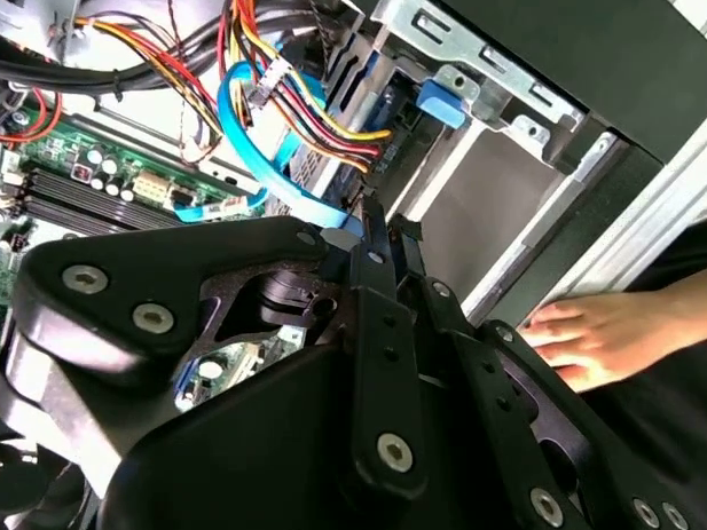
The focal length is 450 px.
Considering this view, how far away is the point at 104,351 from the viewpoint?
6.4cm

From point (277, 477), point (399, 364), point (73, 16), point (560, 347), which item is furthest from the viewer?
point (560, 347)

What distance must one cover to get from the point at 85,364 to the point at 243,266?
35 millimetres

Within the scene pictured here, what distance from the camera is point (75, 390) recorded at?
2.54 inches

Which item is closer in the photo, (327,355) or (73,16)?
(327,355)

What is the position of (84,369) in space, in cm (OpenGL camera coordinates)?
(-4.0, -1.5, -6.6)

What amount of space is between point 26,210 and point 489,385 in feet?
1.050

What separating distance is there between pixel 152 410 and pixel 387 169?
0.122 meters

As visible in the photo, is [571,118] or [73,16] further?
[73,16]

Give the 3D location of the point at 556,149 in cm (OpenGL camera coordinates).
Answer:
(7.5, 4.3, -16.7)

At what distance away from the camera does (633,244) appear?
424 mm

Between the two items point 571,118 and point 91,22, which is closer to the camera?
point 571,118

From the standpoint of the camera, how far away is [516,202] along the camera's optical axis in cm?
21.1

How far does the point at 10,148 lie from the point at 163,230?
0.253 m

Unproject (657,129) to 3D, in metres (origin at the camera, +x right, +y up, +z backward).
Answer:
(0.108, 0.048, -0.159)

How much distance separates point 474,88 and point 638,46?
5.1cm

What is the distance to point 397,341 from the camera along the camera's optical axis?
0.087m

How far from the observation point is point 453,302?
12.6cm

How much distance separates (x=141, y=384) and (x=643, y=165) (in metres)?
0.179

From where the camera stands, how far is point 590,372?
0.428 metres

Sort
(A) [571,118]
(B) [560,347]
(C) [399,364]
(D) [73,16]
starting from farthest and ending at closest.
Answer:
1. (B) [560,347]
2. (D) [73,16]
3. (A) [571,118]
4. (C) [399,364]

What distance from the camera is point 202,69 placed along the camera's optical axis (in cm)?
23.2

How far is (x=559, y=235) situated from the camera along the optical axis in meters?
0.178
